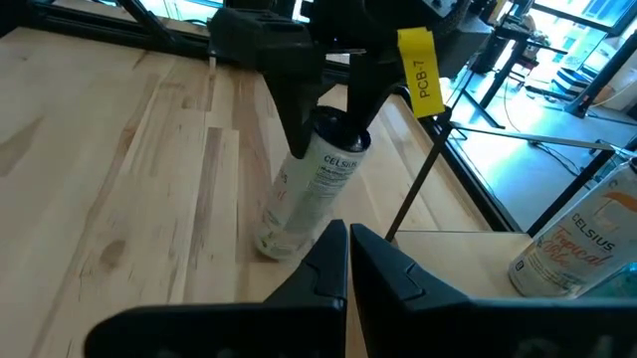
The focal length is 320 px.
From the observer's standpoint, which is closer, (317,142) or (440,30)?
(440,30)

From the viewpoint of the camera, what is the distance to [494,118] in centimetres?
321.3

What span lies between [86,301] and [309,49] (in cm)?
26.5

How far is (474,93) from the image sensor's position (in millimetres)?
3475

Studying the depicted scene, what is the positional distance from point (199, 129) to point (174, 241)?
0.194 m

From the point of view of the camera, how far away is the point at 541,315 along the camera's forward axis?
1.39 inches

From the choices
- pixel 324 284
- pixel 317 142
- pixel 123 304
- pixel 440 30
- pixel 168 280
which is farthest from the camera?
pixel 168 280

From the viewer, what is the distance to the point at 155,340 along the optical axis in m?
0.035

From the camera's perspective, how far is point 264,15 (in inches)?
6.94

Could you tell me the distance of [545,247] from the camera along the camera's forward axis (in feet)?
0.990

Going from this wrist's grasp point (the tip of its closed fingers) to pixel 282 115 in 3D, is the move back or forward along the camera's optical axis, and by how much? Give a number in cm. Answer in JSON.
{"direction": "forward", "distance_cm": 12.3}

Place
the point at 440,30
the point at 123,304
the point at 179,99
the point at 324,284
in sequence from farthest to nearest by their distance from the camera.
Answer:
the point at 179,99, the point at 123,304, the point at 440,30, the point at 324,284

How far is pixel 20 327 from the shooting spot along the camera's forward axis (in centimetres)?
23.6

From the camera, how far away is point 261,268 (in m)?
0.325

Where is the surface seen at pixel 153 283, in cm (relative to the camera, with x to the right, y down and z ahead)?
(-15.2, 9.2, 28.5)

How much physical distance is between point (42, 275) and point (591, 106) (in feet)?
19.403

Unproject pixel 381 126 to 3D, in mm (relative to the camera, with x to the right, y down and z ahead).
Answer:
(109, -102, 617)

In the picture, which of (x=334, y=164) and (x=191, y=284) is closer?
(x=334, y=164)

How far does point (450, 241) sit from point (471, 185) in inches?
7.93

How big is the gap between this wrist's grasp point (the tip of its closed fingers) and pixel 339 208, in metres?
0.313

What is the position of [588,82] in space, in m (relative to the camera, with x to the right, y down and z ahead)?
(3.427, -1.273, 4.152)

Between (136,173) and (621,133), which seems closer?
(136,173)

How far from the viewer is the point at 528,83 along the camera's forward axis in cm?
393.5

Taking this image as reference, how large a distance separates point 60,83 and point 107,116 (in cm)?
10.3

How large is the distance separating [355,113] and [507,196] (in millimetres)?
2288

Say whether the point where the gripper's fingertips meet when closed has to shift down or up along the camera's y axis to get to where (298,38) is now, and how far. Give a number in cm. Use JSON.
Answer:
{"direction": "up", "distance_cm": 9.5}

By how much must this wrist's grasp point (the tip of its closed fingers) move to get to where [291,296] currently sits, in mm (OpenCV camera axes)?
(-17, 3, -49)
